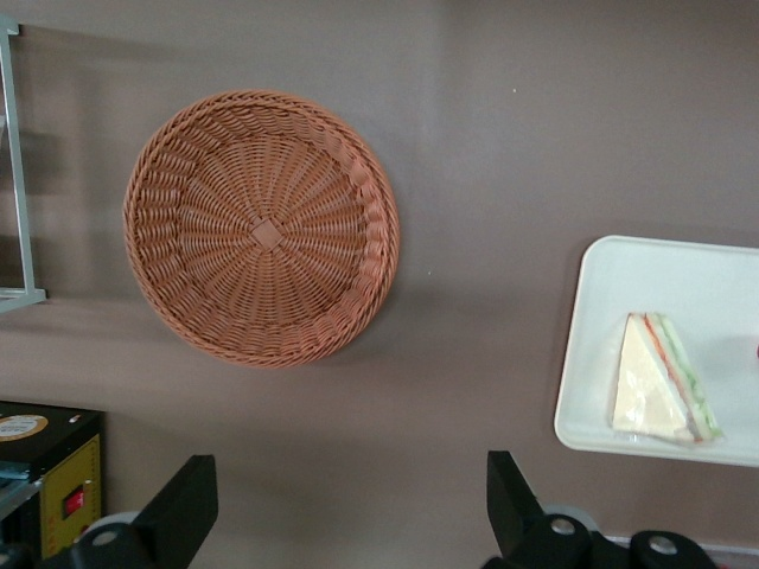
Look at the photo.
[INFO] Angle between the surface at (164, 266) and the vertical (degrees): 30°
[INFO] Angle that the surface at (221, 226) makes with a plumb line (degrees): 89°
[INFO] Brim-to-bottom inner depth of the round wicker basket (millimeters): 45 millimetres
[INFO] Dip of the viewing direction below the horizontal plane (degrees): 80°
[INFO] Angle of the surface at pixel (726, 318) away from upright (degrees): 90°
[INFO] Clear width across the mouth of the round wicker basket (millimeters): 275 millimetres
